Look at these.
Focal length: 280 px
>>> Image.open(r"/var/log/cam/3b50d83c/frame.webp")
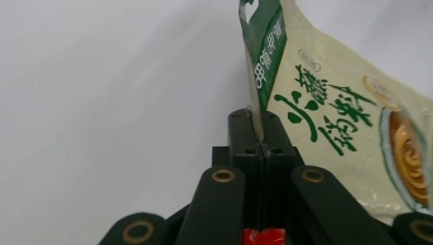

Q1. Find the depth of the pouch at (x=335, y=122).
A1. 162 mm, roughly.

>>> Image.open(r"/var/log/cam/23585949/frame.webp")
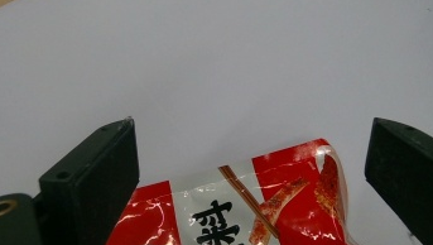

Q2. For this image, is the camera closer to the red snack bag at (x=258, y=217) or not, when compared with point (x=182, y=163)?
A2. yes

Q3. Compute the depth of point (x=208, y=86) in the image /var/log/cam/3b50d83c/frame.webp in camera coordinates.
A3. 180 mm, roughly.

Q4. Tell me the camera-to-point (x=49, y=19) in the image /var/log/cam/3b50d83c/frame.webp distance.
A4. Around 192 mm.

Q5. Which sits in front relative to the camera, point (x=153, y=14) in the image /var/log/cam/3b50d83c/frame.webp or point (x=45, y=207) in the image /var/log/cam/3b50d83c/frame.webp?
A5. point (x=45, y=207) in the image /var/log/cam/3b50d83c/frame.webp

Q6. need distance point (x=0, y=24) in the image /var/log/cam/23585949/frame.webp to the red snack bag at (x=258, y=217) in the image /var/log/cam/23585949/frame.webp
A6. Close to 325 mm.

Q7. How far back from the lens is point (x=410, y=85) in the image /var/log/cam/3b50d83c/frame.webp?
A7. About 187 mm.

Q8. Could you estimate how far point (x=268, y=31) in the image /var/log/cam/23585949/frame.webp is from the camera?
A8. About 266 mm.

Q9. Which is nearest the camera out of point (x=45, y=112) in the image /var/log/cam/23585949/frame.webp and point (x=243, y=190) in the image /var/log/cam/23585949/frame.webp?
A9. Point (x=243, y=190) in the image /var/log/cam/23585949/frame.webp is the nearer one.

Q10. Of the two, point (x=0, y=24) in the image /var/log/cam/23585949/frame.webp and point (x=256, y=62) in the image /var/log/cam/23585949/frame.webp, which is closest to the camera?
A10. That would be point (x=256, y=62) in the image /var/log/cam/23585949/frame.webp.

